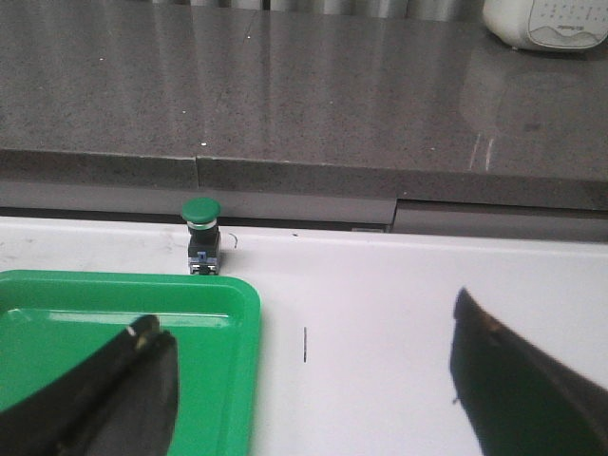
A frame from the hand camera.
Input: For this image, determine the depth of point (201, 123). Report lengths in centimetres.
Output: About 56.1 cm.
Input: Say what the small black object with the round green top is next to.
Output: It is next to the green tray, just behind its back edge.
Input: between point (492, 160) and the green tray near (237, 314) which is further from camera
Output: Point (492, 160) sits farther back.
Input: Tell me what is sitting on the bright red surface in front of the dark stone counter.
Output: The surface is white, not red, and it holds a green tray and a small black object with a round green top.
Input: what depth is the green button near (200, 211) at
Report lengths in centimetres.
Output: It's 45.4 cm away.
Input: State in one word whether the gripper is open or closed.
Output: Open
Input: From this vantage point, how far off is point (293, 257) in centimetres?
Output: Close to 51.8 cm.
